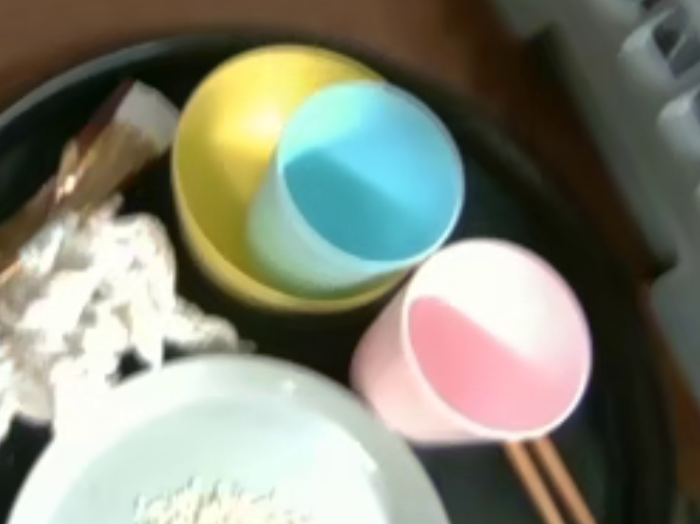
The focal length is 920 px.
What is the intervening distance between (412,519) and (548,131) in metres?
0.233

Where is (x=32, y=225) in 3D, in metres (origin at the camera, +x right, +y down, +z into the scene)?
(-0.133, -0.015, 0.372)

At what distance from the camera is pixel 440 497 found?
42.0cm

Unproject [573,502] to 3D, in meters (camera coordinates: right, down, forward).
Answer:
(0.100, 0.109, 0.438)

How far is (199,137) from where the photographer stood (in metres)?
0.397

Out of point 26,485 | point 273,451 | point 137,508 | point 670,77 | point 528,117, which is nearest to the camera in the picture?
point 26,485

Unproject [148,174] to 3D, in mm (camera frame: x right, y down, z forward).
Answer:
(-94, -41, 418)

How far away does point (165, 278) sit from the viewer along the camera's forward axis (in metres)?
0.379

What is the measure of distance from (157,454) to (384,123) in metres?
0.164

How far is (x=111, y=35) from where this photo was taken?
444 mm

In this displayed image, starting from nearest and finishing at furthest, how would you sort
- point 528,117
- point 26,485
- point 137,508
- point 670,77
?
point 26,485 < point 137,508 < point 670,77 < point 528,117

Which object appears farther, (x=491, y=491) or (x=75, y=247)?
(x=491, y=491)

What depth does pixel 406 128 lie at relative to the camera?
1.248 feet

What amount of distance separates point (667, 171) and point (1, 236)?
32.2cm

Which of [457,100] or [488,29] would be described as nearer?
[457,100]

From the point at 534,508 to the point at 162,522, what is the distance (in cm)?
17.2

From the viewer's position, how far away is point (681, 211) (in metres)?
0.476

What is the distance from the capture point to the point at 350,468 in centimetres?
40.2

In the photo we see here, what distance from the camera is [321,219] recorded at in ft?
1.257

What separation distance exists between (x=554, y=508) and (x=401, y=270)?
5.96 inches

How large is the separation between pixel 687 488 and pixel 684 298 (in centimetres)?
9.2

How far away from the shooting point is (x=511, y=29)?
0.539 metres

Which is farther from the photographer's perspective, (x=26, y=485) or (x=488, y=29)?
(x=488, y=29)
